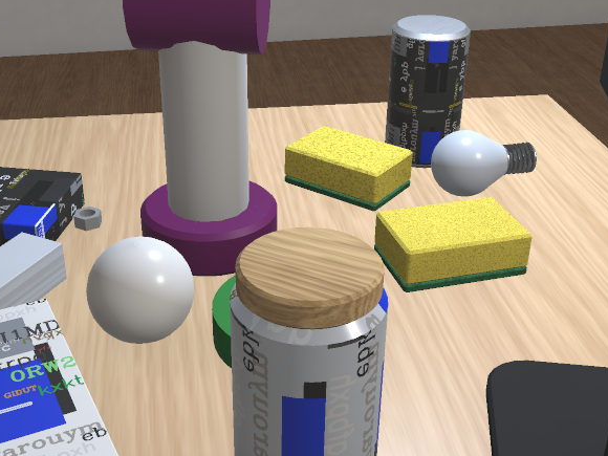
How far apart, point to point, are the jar located at (307,356) and the spot at pixel (448,204), in millimetres? A rough figure will do.
=> 299
How far apart, point to point, are the spot at pixel (415,229) and the spot at pixel (573,128), in millimetres? A rough figure will do.
=> 328
How far apart, point to point, are the bulb located at (477,161) and the spot at pixel (426,150), in millimetres? A rough figure will do.
=> 78
How far apart, point to point, are the box located at (15,209) and the spot at pixel (415,251), in millimetres? A rough figure will do.
=> 296
How far apart, point to point, are the spot at pixel (372,111) and the spot at pixel (158,238), in millimetres? A rough figure will do.
=> 357
Does the gap between the lens and the jar located at (307,356) exceed 700 millimetres? (yes/no)
=> No
